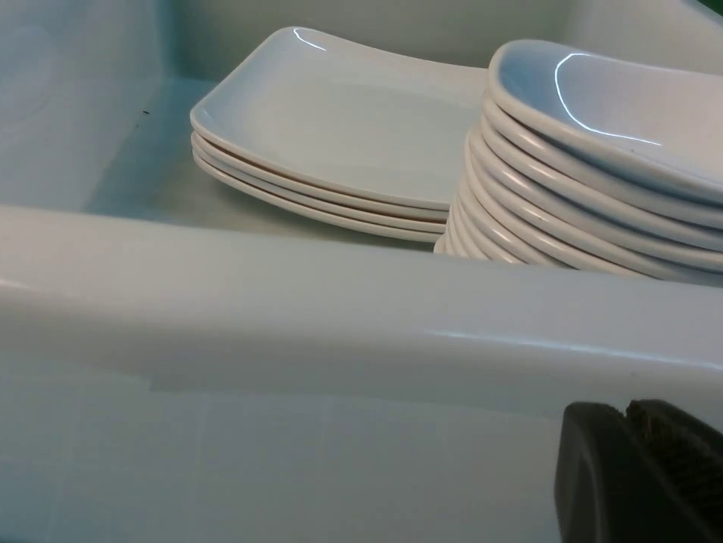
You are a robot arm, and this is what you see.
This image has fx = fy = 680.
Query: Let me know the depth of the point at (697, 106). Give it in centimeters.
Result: 26.5 centimeters
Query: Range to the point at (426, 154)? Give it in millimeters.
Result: 470 millimeters
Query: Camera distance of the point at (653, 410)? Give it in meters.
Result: 0.108 meters
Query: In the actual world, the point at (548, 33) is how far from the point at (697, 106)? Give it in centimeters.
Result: 34.8 centimeters
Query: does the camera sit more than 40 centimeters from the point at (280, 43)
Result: yes
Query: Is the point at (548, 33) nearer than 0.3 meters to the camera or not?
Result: no
